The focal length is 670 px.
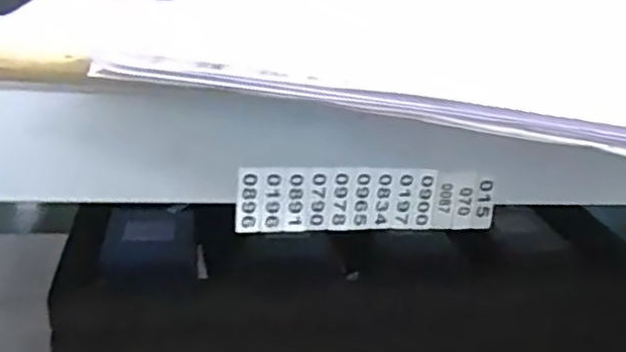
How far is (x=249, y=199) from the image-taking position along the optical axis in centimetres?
29.2

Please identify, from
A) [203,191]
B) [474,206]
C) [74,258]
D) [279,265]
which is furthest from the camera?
[279,265]

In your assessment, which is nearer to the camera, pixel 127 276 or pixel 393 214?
pixel 393 214

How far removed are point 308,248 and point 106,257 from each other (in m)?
0.161

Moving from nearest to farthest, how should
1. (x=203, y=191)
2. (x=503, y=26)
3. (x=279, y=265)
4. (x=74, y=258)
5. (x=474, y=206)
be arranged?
(x=203, y=191) → (x=474, y=206) → (x=503, y=26) → (x=74, y=258) → (x=279, y=265)

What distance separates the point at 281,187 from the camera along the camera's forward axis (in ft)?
0.961

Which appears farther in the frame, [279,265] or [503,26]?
[279,265]

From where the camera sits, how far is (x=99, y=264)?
0.522m

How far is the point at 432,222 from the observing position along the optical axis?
1.027 ft

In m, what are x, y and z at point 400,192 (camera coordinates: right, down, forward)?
(0.040, 0.007, 0.304)

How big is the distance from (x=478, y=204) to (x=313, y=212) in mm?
80

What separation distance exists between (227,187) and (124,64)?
0.229 feet

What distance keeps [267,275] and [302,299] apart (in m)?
0.035

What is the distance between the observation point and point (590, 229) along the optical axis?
2.109 feet

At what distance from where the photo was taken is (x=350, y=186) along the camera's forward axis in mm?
298

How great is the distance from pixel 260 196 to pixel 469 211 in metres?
0.100

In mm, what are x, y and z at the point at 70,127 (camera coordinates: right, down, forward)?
(-92, -19, 263)

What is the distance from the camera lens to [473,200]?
1.026 feet

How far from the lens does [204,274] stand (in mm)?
546

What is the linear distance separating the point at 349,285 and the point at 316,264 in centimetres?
3.4

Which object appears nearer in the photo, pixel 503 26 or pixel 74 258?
pixel 503 26

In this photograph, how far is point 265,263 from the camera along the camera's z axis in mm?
566

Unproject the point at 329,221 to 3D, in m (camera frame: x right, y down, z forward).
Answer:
(0.008, 0.020, 0.302)
